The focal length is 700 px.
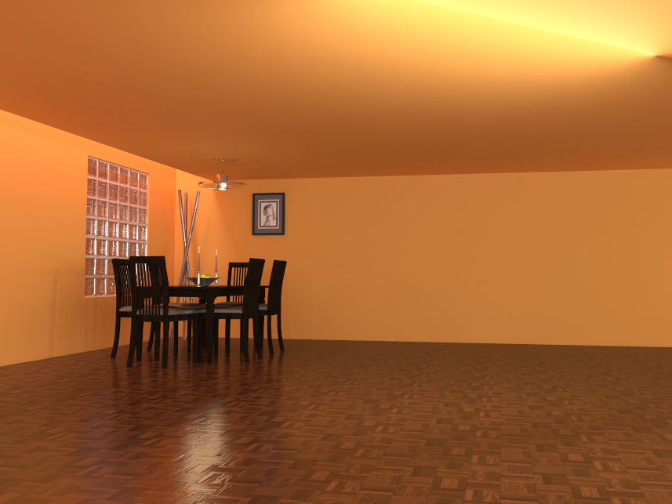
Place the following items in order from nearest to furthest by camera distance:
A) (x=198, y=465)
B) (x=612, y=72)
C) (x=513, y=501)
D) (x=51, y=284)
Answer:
(x=513, y=501)
(x=198, y=465)
(x=612, y=72)
(x=51, y=284)

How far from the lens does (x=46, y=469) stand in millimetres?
2372

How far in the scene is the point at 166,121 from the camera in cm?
481

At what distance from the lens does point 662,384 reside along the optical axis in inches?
165

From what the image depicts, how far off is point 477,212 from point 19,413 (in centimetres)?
482

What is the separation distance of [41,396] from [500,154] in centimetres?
399

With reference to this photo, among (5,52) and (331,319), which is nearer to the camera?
(5,52)

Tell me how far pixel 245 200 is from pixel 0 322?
10.0 ft

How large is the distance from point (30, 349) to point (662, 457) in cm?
460

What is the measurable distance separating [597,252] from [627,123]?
2276mm

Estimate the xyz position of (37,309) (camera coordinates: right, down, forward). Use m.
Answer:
(-2.33, 0.45, 5.52)

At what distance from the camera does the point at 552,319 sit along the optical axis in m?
6.79

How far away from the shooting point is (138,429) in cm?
300

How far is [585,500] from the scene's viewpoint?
2.00 metres

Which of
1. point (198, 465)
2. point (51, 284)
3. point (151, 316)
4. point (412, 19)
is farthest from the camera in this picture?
point (51, 284)

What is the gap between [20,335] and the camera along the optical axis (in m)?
5.34

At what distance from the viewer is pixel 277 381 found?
4369 mm

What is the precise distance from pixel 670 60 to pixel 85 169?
474cm

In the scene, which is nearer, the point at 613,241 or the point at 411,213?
the point at 613,241

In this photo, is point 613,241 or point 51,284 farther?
point 613,241

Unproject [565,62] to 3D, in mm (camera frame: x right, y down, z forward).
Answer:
(1136, -938, 3384)

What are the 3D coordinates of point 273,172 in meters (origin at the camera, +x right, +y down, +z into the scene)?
(-0.64, -0.81, 7.08)

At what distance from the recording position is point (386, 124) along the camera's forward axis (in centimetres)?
480
